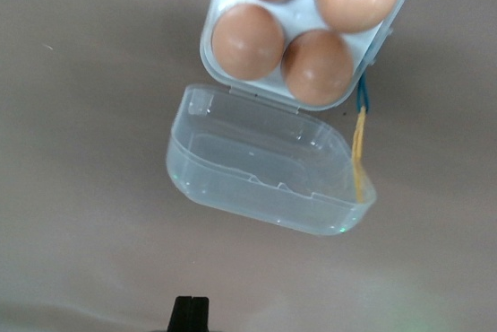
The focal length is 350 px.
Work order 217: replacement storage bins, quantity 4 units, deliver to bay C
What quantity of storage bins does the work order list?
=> 4 units
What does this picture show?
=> An open plastic egg container holding brown eggs, with its clear lid empty and blue and yellow bands beside it, sits on a plain brownish-grey surface.
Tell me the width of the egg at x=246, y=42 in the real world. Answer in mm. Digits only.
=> 44
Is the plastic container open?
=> Yes, the container is open.
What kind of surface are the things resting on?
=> A plain brownish-grey surface
